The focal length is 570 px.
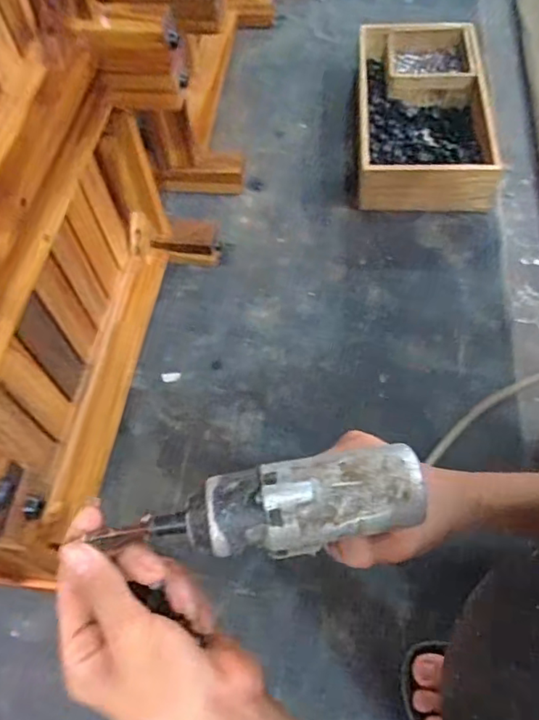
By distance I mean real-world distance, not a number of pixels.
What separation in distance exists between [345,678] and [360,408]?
295 millimetres

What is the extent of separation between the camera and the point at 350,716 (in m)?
0.548

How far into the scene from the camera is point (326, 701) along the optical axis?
55.5 cm

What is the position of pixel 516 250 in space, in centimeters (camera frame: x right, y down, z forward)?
(36.0, -16.1, 82.2)

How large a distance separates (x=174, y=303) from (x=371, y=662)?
1.668 feet

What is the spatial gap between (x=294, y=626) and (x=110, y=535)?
0.332 metres

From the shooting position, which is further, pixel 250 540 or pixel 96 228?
pixel 96 228

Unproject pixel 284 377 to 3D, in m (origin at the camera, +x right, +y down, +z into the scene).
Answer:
(0.020, 0.022, 0.736)

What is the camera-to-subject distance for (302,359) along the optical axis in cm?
74.7

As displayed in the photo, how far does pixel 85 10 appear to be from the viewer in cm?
53.6

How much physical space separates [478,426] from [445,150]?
0.458 m

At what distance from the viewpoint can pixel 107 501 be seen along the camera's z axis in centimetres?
67.4

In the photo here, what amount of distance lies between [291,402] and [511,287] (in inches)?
14.08

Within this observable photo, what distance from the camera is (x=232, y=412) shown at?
2.351 feet

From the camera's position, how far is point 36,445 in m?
0.602

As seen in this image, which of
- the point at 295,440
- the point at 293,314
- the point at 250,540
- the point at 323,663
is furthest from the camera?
the point at 293,314

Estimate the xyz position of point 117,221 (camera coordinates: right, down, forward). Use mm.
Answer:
(-198, -182, 750)

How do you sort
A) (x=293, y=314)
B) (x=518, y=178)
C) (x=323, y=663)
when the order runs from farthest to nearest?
(x=518, y=178) → (x=293, y=314) → (x=323, y=663)

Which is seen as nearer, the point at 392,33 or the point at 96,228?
the point at 96,228

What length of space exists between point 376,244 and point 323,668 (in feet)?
1.847

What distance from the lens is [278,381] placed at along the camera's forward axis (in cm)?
73.4

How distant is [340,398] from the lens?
2.356 ft

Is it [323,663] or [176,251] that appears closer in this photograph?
[323,663]
